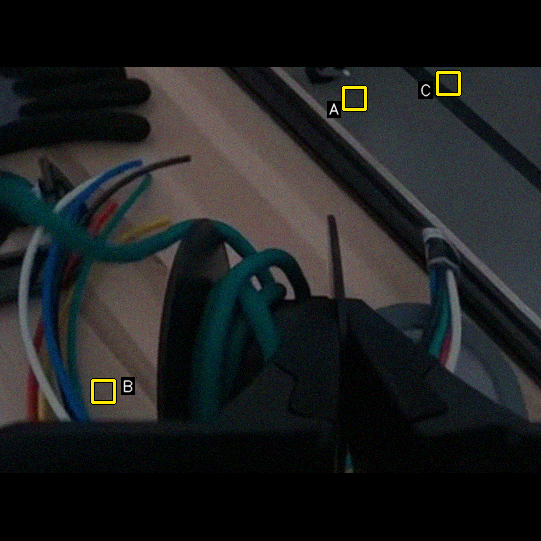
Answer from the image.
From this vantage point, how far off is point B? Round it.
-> 0.3 m
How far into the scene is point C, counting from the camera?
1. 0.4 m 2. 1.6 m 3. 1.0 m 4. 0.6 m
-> 2
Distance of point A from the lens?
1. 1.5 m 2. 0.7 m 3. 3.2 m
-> 1
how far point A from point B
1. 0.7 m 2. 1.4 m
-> 2
